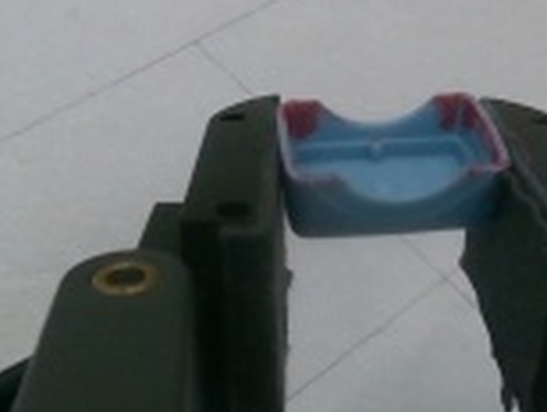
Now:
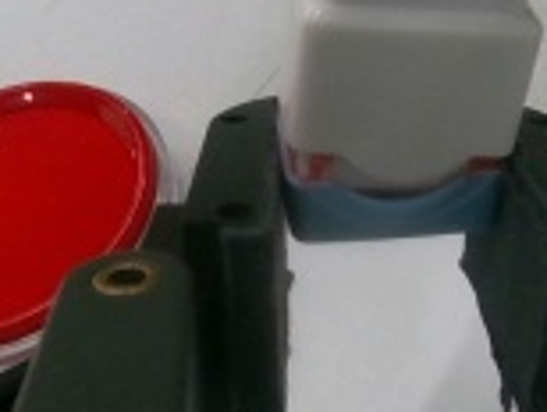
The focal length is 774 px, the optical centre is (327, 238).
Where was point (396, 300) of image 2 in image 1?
out of view
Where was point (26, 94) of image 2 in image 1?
out of view
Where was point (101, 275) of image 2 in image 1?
on the gripper
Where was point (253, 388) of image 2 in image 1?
on the gripper
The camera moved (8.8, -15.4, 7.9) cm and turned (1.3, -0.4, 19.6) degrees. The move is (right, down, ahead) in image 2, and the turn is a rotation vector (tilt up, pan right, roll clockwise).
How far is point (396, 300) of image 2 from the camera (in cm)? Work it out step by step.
Match in image 1: out of view, so can't triangulate
Depth by eye ~ 16.7 cm
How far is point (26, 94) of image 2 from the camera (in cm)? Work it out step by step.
Match in image 1: out of view, so can't triangulate
Depth by eye ~ 20.0 cm
